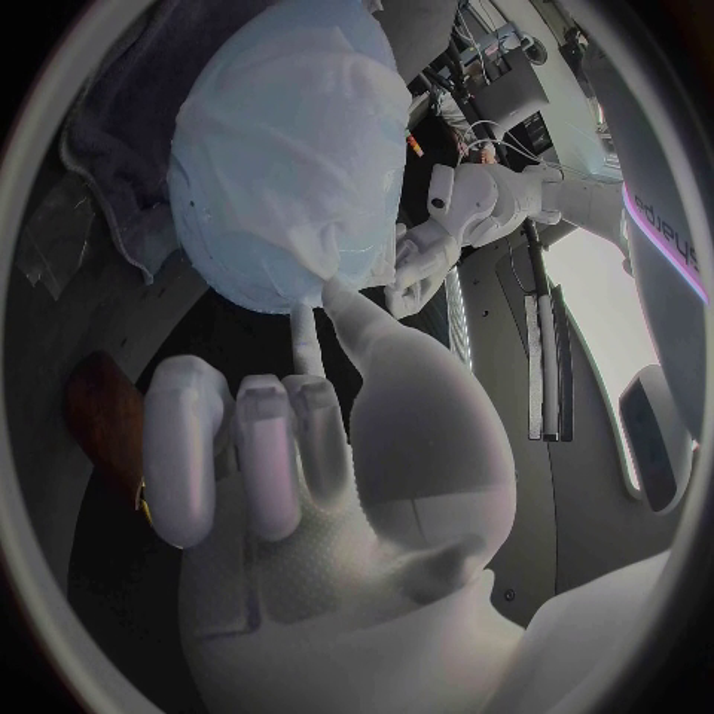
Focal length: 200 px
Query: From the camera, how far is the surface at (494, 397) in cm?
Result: Roughly 124 cm.
